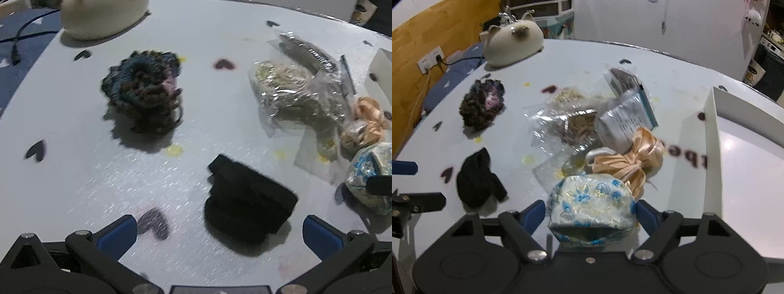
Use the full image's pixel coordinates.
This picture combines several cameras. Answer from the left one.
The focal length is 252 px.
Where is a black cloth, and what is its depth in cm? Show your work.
Position in the image: (249, 204)
Opposite edges: (211, 186), (282, 225)
Apparent size = sqrt((282 - 211)^2 + (225 - 186)^2) = 81 px
Physical size ≈ 6.6 cm
Distance = focal length * physical size / apparent size = 252 * 6.6 / 81 = 20.5 cm
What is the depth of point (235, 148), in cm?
26.0
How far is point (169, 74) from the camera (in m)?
0.27
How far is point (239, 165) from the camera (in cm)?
21.4
